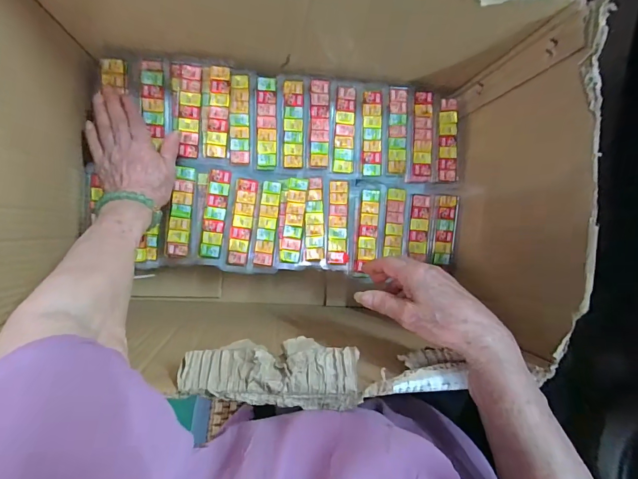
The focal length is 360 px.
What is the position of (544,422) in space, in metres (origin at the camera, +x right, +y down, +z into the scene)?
(0.171, 0.139, 0.273)

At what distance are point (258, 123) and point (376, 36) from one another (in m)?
0.222

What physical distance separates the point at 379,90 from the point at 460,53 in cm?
11.2

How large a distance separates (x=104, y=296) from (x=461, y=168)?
479 millimetres

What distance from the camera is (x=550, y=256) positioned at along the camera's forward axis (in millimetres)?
360

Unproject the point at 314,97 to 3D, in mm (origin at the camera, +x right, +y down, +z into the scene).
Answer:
(-6, -202, 511)

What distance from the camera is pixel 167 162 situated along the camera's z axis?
0.446 m

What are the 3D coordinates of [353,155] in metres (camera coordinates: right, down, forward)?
(0.050, -0.121, 0.520)

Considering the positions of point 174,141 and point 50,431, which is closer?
point 50,431

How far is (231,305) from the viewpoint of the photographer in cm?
55.2

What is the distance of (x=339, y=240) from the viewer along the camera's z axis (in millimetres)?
523

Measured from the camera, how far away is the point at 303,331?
0.493 m

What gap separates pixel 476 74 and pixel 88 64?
1.654 ft

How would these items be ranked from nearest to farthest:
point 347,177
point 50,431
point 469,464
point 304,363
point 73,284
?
point 50,431, point 73,284, point 304,363, point 469,464, point 347,177

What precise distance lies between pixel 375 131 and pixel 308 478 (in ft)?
1.424

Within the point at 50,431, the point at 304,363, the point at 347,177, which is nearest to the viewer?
the point at 50,431

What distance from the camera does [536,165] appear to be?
396 millimetres

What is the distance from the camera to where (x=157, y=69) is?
1.560 feet

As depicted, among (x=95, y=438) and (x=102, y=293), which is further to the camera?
(x=102, y=293)

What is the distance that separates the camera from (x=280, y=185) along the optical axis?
514 mm

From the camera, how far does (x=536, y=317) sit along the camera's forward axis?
0.366 meters

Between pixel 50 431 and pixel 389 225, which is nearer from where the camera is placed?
pixel 50 431

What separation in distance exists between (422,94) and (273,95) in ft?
0.703
